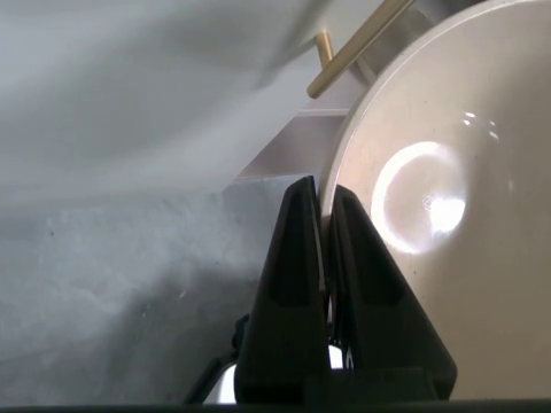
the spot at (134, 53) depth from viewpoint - 21 centimeters
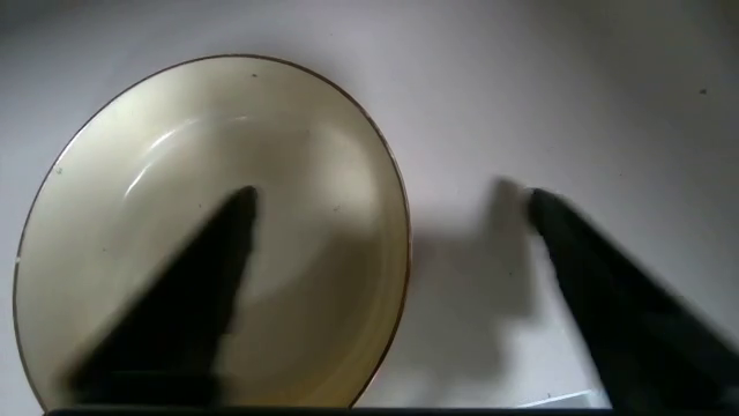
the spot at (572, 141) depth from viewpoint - 16 centimeters
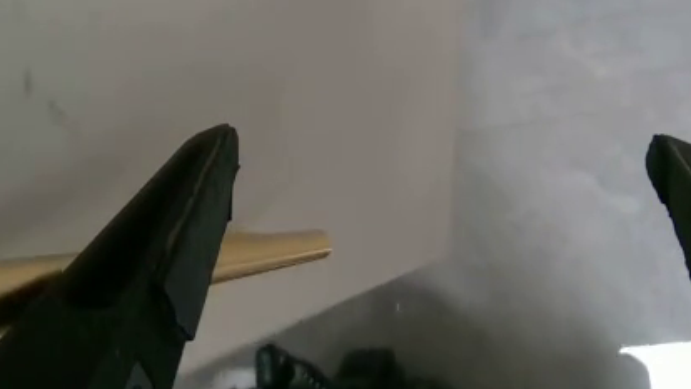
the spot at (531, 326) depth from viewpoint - 74 centimeters
